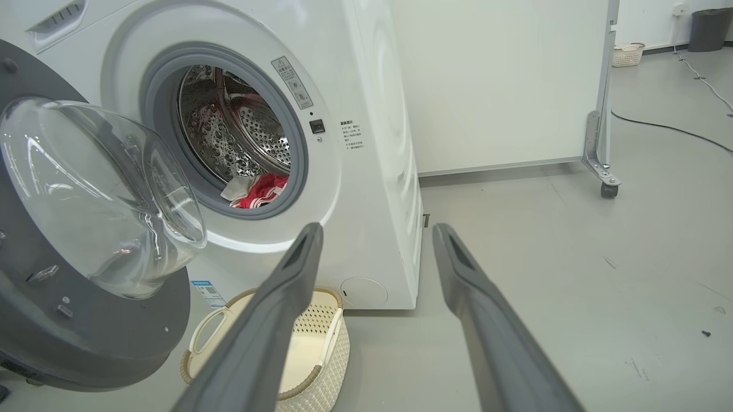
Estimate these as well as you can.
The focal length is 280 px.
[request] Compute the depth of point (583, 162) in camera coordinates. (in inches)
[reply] Looks like 39.1in.
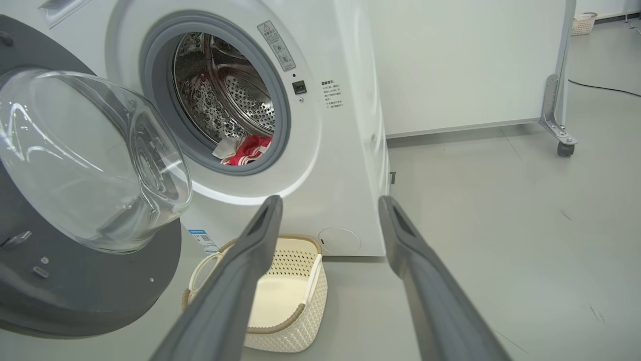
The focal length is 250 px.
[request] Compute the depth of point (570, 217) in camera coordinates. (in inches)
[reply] Looks like 24.7in.
